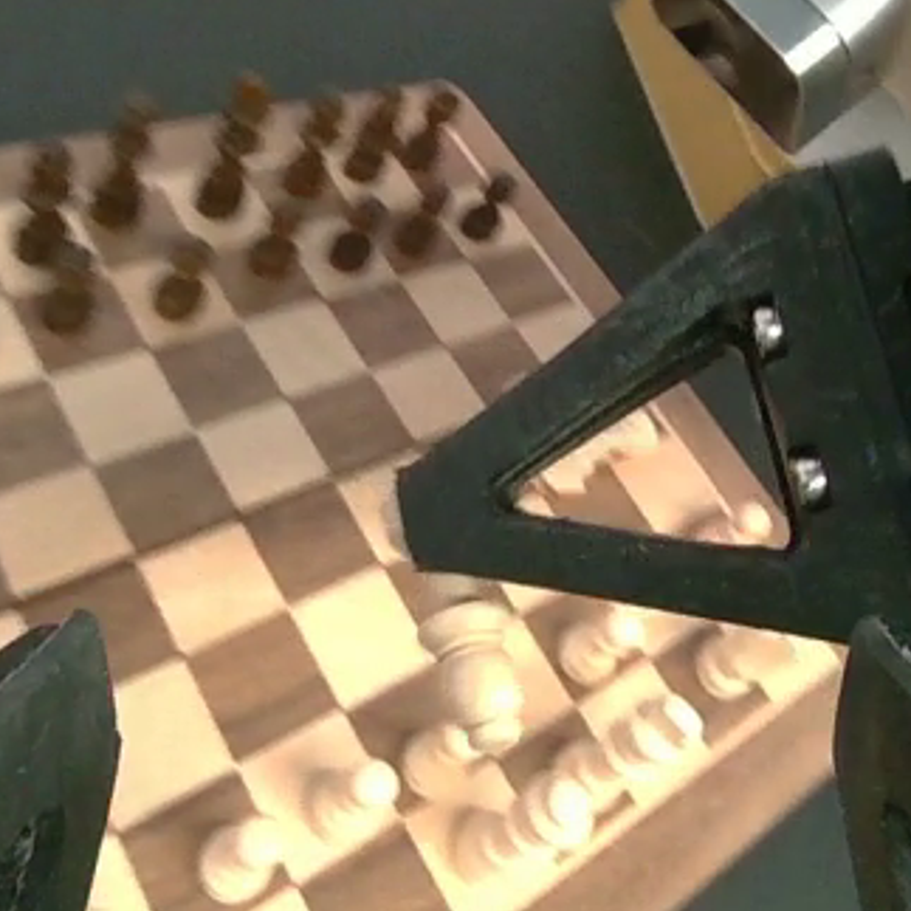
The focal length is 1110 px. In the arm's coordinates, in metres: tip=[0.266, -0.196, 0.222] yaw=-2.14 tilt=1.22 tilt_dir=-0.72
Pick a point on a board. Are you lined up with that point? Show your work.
Board: at (218, 472)
Spot straight below the gripper: below the image
Error right in the image ≈ -0.004 m
Error up in the image ≈ 0.134 m
Image right, in the arm's axes = (cos(yaw), sin(yaw)) = (cos(-2.14), sin(-2.14)) = (-0.539, -0.842)
Image up, in the arm's axes = (-sin(yaw), cos(yaw)) = (0.842, -0.539)
Move = error right * image right + error up * image up = -0.004 * (-0.539, -0.842) + 0.134 * (0.842, -0.539) = (0.115, -0.069) m
New position = tip + move = (0.266, -0.196) + (0.115, -0.069) = (0.381, -0.265) m
Length of the move = sqrt(0.115^2 + (-0.069)^2) = 0.134 m
Lined up (within 0.02 m)? 0.134 >= 0.02, so no
